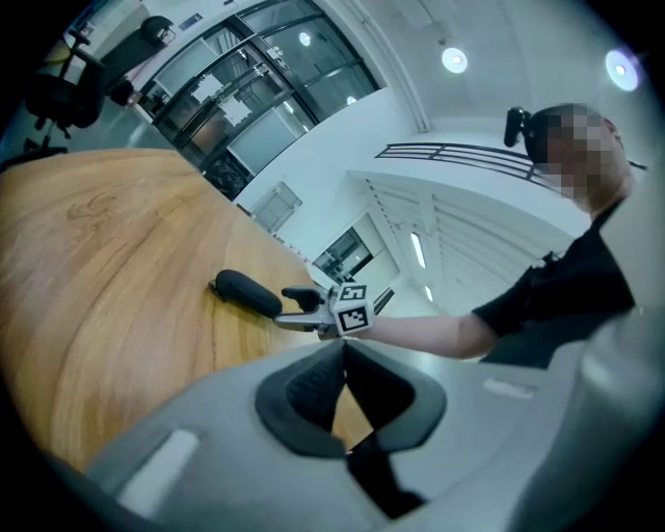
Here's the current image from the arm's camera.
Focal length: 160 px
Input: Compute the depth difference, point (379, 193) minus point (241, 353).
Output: 3.02 m
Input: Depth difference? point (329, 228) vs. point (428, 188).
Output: 1.92 m
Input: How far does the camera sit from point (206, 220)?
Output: 0.39 m
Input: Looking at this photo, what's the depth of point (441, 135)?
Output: 2.35 m
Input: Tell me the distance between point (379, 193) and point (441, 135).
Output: 1.87 m
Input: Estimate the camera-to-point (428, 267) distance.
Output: 3.58 m
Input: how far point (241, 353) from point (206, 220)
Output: 0.41 m
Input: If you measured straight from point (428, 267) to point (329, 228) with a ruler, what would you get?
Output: 2.61 m
